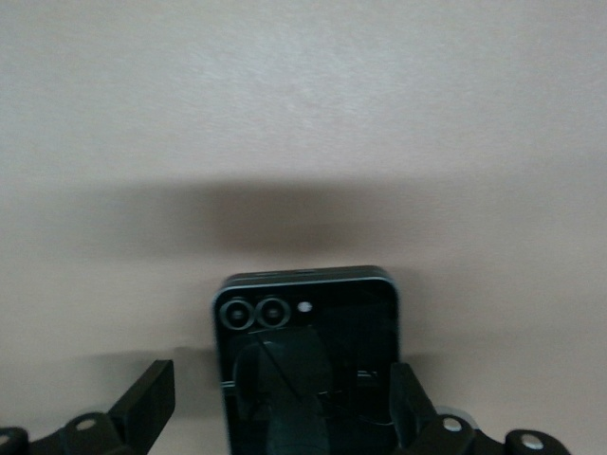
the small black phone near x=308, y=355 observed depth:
14.0cm
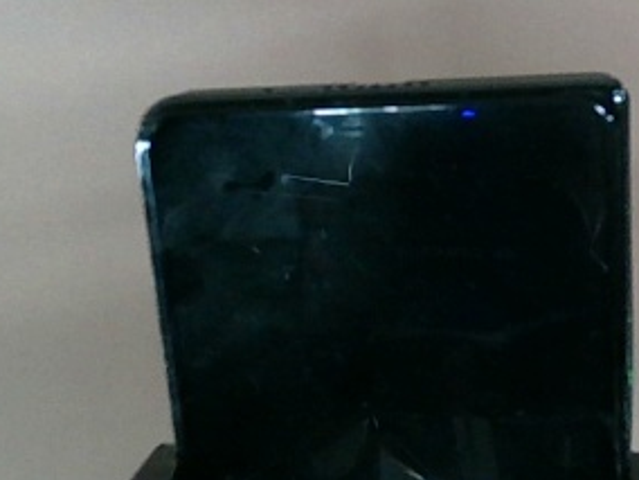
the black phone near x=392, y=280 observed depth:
13.2cm
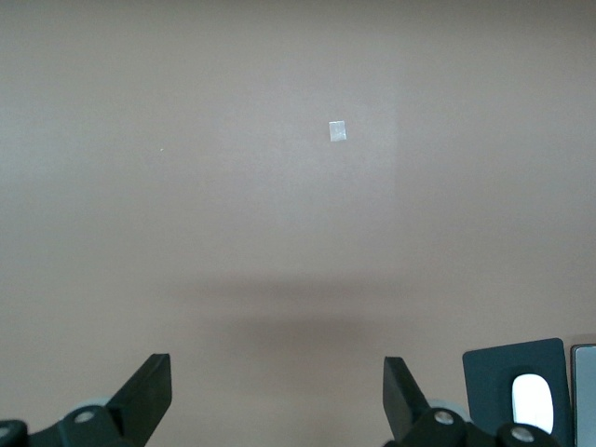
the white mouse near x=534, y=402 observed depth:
56.9cm
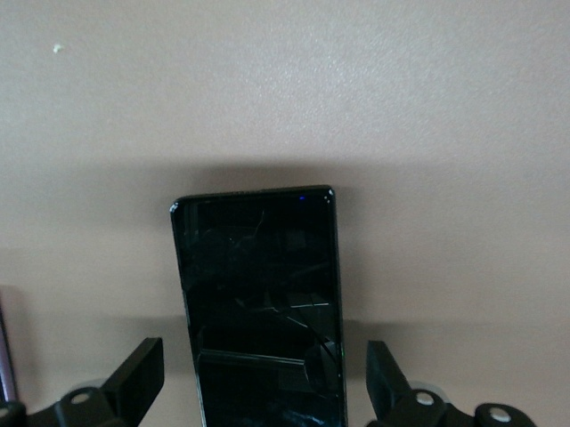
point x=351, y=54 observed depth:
13.5cm
